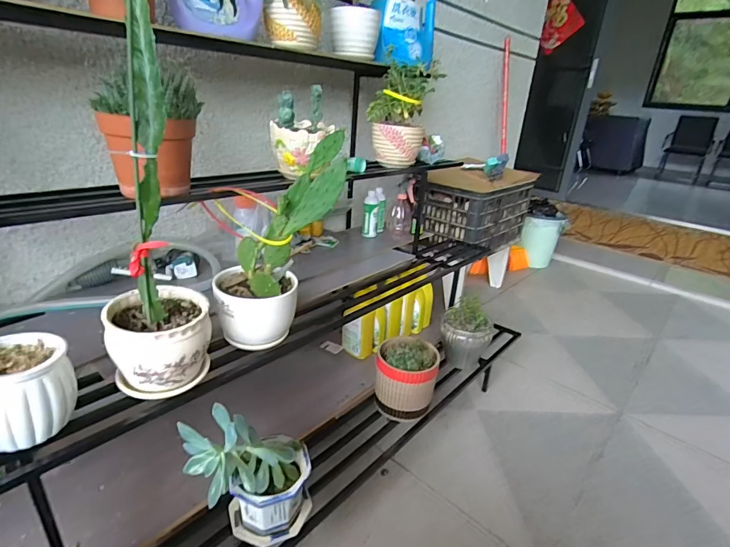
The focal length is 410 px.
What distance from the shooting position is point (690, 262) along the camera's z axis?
6.657 feet

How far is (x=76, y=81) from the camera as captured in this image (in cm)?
77.1

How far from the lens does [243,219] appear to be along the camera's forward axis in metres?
0.98

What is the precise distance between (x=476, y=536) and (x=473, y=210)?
0.92 m

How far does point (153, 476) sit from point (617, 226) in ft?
8.96

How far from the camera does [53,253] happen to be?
83.0 cm

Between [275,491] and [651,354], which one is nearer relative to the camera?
[275,491]

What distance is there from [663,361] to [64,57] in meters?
1.72

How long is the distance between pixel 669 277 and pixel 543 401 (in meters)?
1.53

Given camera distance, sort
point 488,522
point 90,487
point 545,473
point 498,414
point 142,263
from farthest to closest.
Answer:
point 498,414 → point 545,473 → point 488,522 → point 90,487 → point 142,263

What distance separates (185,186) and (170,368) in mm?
294

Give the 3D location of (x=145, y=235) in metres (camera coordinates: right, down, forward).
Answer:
(-0.266, -0.046, 0.495)

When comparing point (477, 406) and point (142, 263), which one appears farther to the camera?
point (477, 406)

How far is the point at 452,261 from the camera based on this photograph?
4.490ft

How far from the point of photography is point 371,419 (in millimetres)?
906

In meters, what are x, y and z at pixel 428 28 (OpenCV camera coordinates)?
(0.181, -0.702, 1.171)

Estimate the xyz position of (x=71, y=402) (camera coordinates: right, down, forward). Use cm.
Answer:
(-36.0, 15.9, 50.4)

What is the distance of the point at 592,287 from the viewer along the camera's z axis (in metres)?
1.89

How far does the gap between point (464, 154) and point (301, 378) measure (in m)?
1.21

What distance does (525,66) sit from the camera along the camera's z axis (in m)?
1.86

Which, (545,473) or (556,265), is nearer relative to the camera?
(545,473)

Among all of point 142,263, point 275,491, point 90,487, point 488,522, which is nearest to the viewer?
point 142,263

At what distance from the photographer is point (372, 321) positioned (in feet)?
3.52
